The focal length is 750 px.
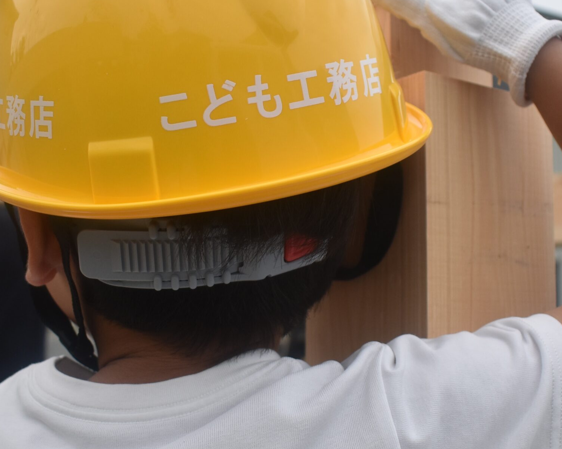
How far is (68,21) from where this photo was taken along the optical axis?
101 cm

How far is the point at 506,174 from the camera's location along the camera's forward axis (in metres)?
1.22

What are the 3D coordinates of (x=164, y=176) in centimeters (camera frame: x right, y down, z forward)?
(-15, -6, 97)

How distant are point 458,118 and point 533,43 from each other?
16 centimetres

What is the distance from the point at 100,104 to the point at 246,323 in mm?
348

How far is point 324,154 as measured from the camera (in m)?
1.01

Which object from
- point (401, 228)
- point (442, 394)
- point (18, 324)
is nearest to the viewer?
point (442, 394)

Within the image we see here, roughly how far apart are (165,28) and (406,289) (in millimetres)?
521

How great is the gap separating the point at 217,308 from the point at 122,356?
16cm

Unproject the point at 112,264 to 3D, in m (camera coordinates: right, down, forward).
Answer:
(-0.22, 0.05, 0.98)

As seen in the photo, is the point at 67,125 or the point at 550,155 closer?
the point at 67,125

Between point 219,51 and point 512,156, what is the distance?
54cm

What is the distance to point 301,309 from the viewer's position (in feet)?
3.49

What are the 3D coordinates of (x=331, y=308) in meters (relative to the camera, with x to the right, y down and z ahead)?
(0.09, 0.15, 1.34)

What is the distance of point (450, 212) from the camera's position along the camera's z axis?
1.15 metres

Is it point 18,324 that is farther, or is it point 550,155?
point 18,324

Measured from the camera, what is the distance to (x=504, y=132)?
123 cm

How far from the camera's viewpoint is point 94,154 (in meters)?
0.99

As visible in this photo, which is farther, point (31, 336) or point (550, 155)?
point (31, 336)

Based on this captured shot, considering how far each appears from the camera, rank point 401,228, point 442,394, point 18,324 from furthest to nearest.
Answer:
point 18,324
point 401,228
point 442,394

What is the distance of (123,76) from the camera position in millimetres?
979

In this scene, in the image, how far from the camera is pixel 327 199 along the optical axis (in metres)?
1.05

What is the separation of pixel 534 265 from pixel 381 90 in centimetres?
40
